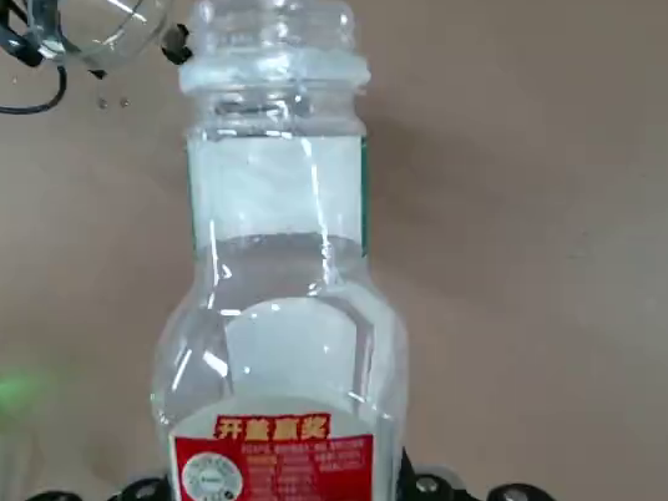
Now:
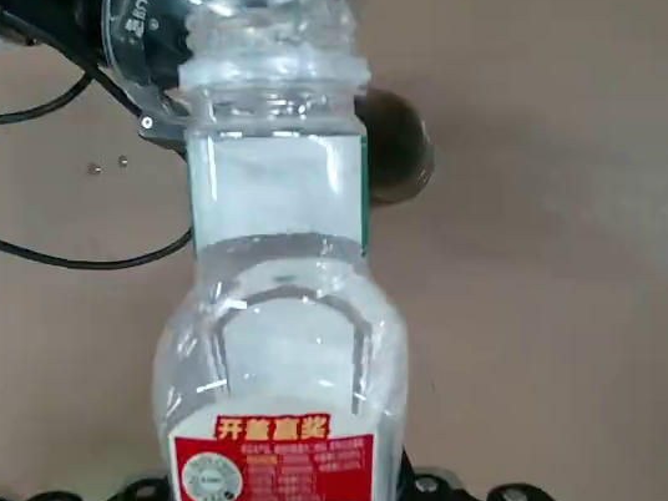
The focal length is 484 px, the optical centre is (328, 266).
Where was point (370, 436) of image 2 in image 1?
moved
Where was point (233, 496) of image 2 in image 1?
moved
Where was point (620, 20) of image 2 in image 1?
[518, 77]
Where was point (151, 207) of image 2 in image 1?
[134, 143]
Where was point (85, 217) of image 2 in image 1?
[85, 139]
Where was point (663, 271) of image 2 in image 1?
[499, 291]
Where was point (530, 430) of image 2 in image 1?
hidden
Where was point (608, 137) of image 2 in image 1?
[485, 169]
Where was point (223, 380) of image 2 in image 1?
moved
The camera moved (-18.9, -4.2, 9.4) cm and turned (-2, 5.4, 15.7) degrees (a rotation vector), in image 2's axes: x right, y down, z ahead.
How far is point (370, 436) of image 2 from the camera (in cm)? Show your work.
In image 1: it moved, so can't triangulate
Depth by eye ≈ 9.6 cm
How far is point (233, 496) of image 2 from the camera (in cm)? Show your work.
In image 1: it moved, so can't triangulate
Depth by eye ≈ 9.6 cm
